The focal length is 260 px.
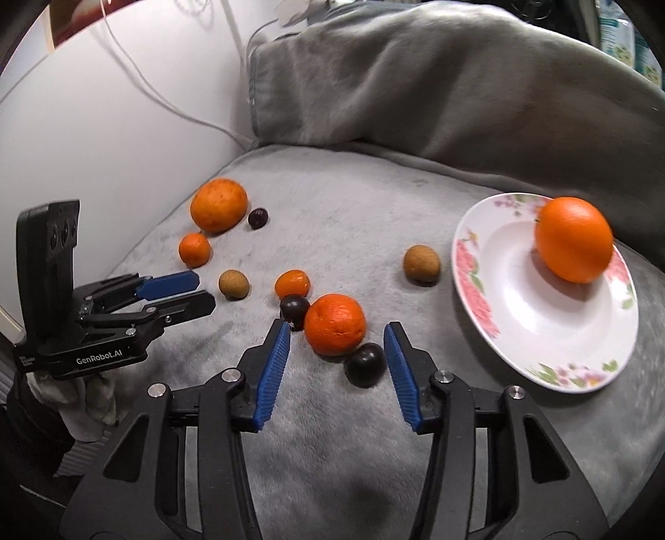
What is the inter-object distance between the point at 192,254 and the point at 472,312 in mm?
259

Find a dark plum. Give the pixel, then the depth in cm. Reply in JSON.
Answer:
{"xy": [365, 365], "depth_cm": 13.8}

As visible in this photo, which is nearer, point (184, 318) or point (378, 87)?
point (184, 318)

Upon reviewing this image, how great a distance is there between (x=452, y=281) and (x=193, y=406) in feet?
0.60

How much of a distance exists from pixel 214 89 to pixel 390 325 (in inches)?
18.35

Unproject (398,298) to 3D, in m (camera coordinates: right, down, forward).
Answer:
(0.047, 0.026, 0.184)

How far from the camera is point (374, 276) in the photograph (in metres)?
0.20

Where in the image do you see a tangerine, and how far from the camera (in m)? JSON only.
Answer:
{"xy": [334, 319], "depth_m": 0.149}

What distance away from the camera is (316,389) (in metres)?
0.15

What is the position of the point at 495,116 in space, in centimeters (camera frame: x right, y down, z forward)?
(16.3, -14.7, 18.9)

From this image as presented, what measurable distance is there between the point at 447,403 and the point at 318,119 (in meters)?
0.38

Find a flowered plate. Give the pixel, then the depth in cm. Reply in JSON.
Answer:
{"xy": [540, 332], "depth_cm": 13.1}

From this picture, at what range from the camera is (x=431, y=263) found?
17.5 cm

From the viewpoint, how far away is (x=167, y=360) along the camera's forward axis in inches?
7.05

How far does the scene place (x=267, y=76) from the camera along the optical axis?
12.88 inches

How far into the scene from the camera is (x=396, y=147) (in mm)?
315

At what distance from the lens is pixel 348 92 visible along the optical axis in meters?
0.27

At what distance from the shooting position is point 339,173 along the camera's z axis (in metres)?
0.31

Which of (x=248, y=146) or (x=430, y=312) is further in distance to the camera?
(x=248, y=146)

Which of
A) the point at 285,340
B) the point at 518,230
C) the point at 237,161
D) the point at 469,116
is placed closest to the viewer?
the point at 285,340
